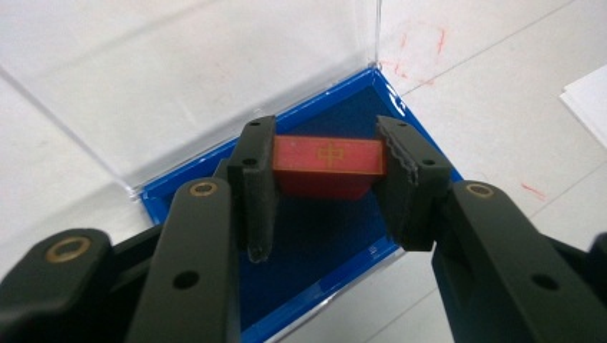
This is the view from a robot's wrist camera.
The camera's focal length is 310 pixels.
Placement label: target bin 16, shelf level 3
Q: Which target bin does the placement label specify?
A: The placement label specifies target bin 16.
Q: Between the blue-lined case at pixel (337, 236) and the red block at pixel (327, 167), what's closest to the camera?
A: The red block.
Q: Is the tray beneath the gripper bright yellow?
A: No, the tray beneath the gripper is blue.
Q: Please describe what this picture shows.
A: A dark robotic gripper holds a red block above a blue tray with clear, transparent sides, on a pale surface.
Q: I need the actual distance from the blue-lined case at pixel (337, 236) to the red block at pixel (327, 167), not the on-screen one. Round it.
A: 2 in.
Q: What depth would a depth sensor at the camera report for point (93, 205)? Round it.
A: 6 in.
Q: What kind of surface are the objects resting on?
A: They rest on a pale, light-coloured surface with thin straight lines and a few reddish marks.
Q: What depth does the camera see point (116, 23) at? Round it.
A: 7 in.
